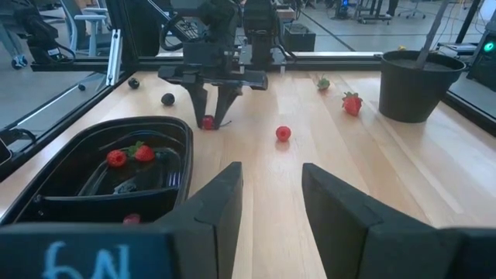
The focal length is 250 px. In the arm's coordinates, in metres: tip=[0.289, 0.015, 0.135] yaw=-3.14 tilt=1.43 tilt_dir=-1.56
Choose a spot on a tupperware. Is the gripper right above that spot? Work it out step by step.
Tupperware: at (101, 178)
Spot straight below the gripper: below the image
Offset right in the image ≈ -0.198 m
Offset up in the image ≈ 0.163 m
Image right, in the arm's axes = (cos(yaw), sin(yaw)) = (cos(-3.14), sin(-3.14)) = (-1.000, -0.002)
Image up, in the arm's axes = (-sin(yaw), cos(yaw)) = (0.002, -1.000)
Move = offset right × image right + offset up × image up = -0.198 × (-1.000, -0.002) + 0.163 × (0.002, -1.000) = (0.198, -0.163) m
Target = tip + move = (0.289, 0.015) + (0.198, -0.163) = (0.487, -0.148) m
Distance to move = √(0.198² + (-0.163)²) = 0.256 m
Lined up (within 0.02 m)? 0.256 ≥ 0.02, so no
